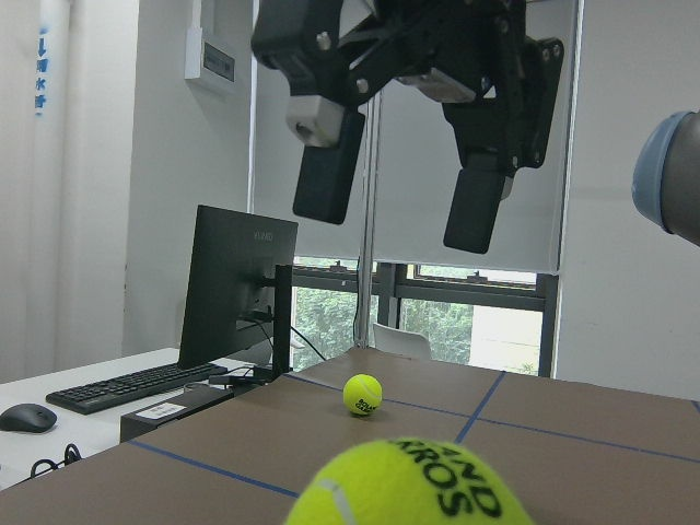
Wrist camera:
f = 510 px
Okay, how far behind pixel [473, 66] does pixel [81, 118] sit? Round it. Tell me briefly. From the viewpoint, pixel [81, 118] is farther than pixel [473, 66] by approximately 2.0m.
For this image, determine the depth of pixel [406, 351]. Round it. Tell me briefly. Relative to the camera, pixel [406, 351] sits at a depth of 2.1m.
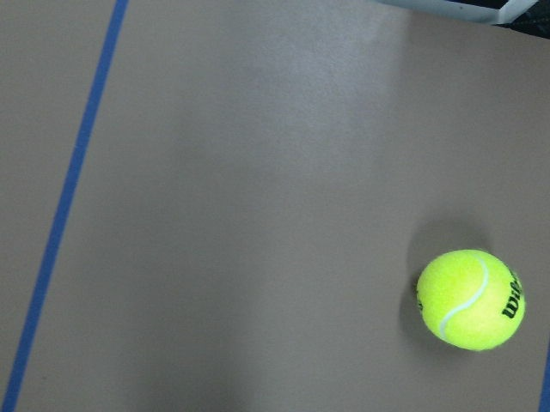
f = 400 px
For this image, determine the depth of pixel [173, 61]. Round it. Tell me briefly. Relative to the camera, pixel [173, 61] sits at a depth of 0.3m.
